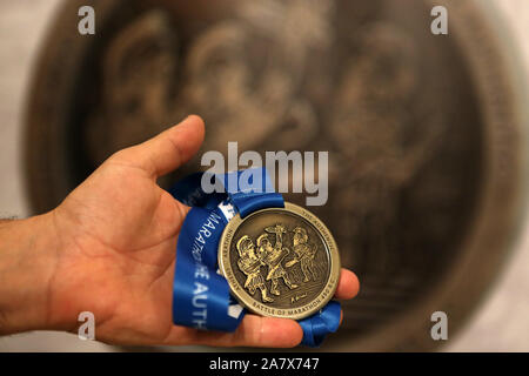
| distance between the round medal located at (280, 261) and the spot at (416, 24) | 18.9 centimetres |
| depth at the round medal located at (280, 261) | 28.1 centimetres |
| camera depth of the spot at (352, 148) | 36.2 centimetres |
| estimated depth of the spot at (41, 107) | 38.4 centimetres |
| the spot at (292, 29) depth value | 36.0 centimetres |
